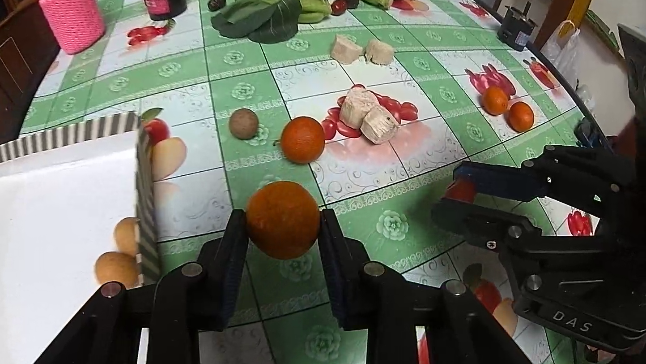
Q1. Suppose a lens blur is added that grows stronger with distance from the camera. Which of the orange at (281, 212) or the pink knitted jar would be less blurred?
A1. the orange

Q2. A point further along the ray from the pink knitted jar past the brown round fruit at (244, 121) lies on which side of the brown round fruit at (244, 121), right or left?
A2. right

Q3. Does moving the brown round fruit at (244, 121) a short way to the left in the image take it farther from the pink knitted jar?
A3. no

